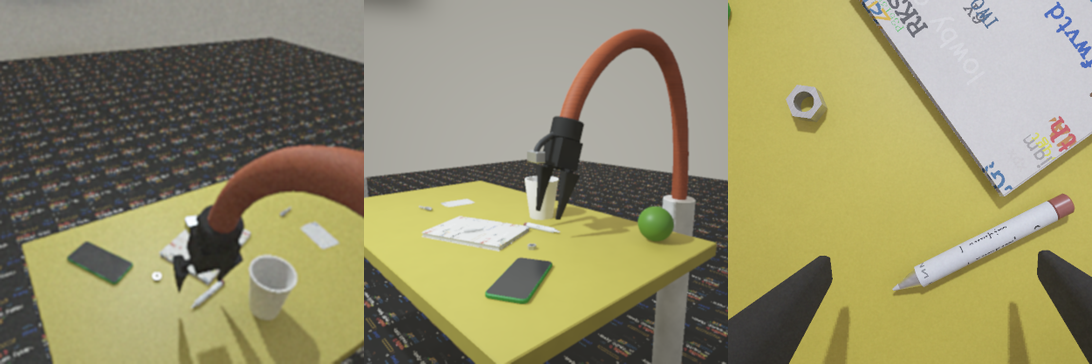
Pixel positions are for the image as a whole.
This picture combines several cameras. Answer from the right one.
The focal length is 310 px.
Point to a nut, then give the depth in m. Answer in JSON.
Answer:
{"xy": [799, 99], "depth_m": 0.166}

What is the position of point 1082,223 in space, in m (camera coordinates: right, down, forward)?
(0.091, 0.022, 0.155)

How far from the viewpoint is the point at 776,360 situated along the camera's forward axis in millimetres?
79

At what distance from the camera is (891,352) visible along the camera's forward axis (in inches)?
6.35

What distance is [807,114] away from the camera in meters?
0.161

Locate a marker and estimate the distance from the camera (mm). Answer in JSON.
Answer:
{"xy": [988, 241], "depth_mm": 149}

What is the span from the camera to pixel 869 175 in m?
0.166

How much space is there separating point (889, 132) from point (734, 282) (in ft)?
0.374

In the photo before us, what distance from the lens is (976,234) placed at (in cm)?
16.0

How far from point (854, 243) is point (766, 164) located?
63 millimetres

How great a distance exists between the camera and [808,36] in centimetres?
17.1

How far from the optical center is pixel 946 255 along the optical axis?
15.2cm

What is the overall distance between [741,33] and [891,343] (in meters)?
0.183

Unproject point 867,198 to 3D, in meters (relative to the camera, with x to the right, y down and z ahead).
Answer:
(-0.022, 0.009, 0.165)

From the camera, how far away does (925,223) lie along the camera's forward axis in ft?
0.532

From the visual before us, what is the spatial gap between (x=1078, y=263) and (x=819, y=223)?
138 mm
